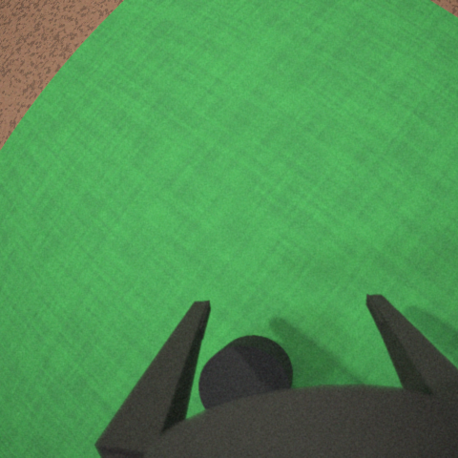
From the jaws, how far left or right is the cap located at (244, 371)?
1.8 centimetres left.
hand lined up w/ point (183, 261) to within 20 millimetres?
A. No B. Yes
A.
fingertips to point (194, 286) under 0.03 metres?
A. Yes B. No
B.
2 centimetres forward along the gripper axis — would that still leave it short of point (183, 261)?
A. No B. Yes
B.
